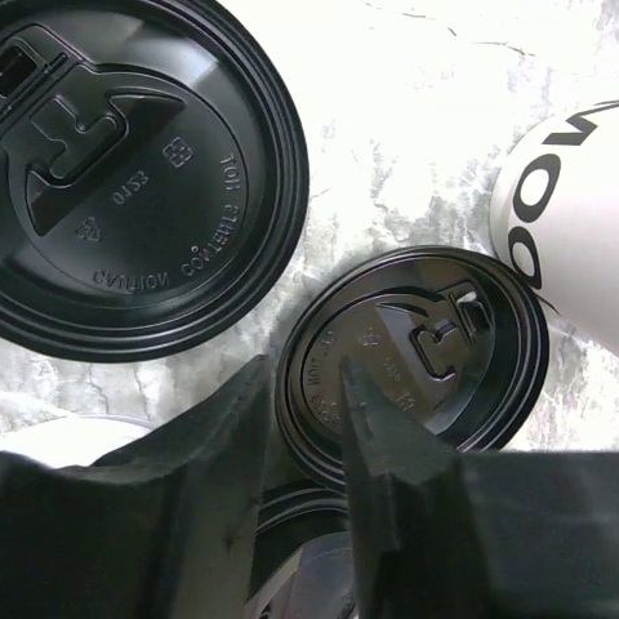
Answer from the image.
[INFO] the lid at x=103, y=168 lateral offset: 4.9 centimetres left
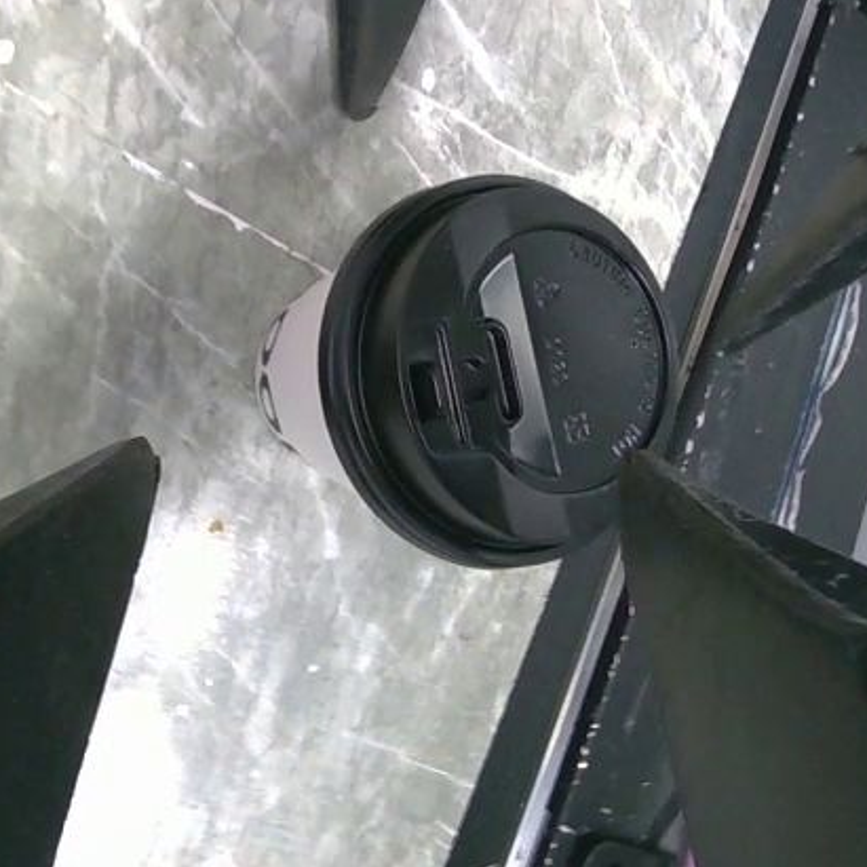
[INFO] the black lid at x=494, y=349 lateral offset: 2.2 centimetres right
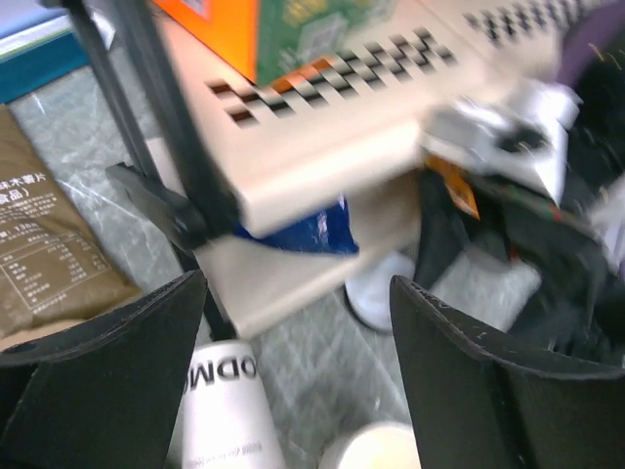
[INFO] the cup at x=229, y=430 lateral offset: 5.7 centimetres left
